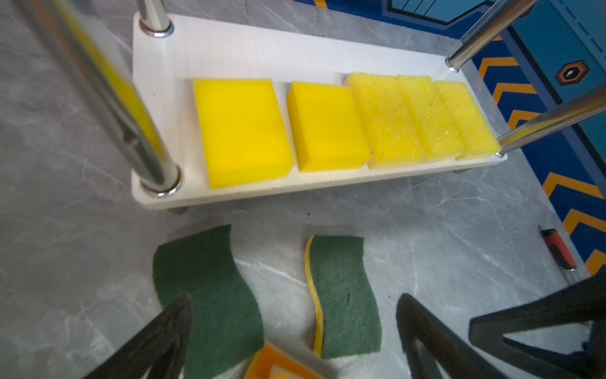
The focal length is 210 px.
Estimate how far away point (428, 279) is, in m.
0.295
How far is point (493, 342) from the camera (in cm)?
11.7
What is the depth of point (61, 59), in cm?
6.6
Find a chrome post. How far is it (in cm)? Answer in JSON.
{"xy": [66, 24], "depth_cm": 5.9}
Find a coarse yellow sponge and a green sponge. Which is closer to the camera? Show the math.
Coarse yellow sponge: at (483, 146), depth ≈ 28.9 cm
Green sponge: at (348, 324), depth ≈ 21.9 cm
Comparison: 21.9 < 28.9
Closer: green sponge
